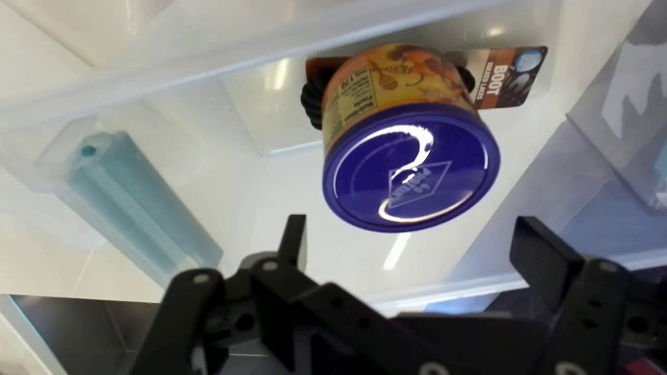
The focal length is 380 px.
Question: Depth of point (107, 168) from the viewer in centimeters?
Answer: 14.5 cm

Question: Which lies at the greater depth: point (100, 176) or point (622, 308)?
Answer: point (100, 176)

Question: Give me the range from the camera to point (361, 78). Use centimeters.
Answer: 18.4 cm

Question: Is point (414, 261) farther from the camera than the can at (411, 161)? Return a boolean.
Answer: true

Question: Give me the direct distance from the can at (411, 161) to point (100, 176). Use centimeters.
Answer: 12.7 cm

